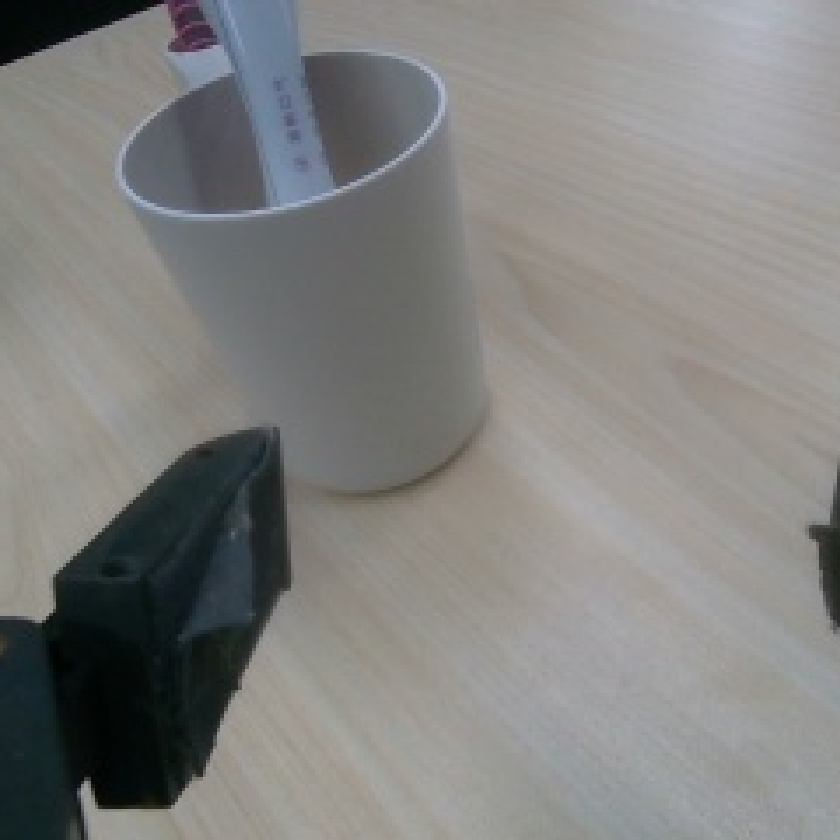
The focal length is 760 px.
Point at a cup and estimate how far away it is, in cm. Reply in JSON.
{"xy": [316, 299], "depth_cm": 16.5}
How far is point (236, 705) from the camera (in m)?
0.18
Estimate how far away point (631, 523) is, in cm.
20.3
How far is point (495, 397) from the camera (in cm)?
24.1
